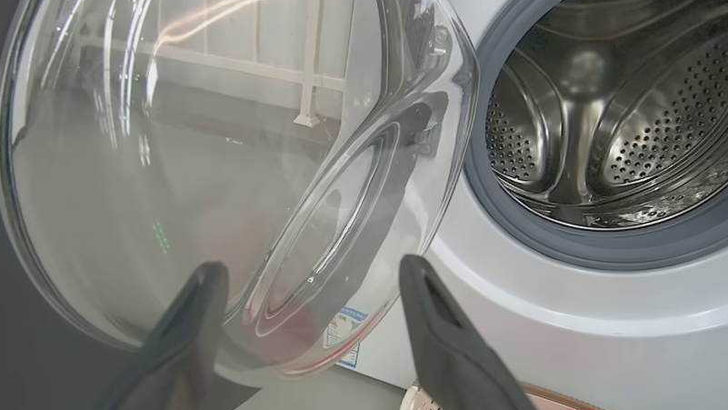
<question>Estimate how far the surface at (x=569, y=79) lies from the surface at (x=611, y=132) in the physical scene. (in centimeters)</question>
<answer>9.9 centimeters.</answer>
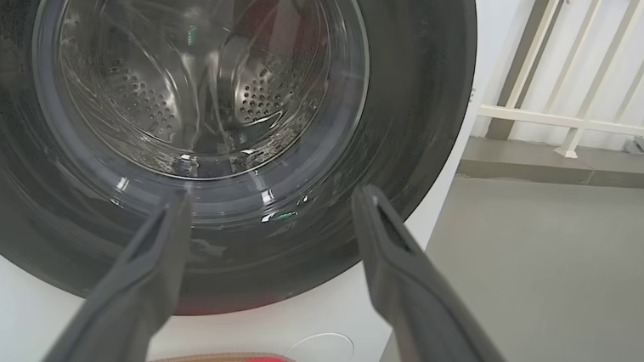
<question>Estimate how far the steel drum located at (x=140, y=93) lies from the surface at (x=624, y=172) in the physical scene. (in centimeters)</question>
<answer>143.7 centimeters.</answer>
